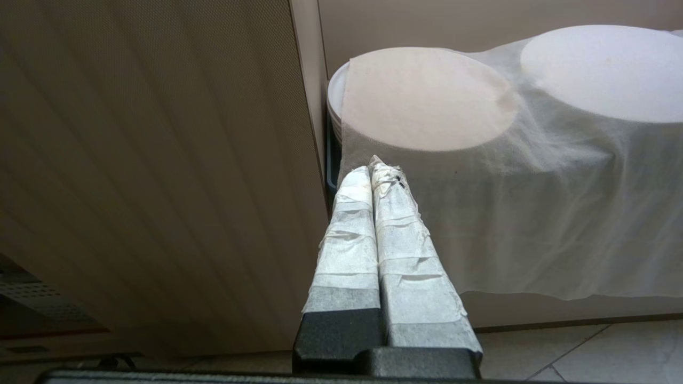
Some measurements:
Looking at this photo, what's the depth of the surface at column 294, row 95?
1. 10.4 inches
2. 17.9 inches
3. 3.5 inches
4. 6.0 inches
1
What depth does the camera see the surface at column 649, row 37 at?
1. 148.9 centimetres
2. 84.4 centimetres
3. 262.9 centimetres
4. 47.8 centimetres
4
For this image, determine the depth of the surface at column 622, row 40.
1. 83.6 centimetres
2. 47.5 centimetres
2
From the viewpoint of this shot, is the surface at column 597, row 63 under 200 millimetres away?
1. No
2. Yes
1
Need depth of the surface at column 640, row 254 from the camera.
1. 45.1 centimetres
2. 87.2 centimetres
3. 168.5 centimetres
1
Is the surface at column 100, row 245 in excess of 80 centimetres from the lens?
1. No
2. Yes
1
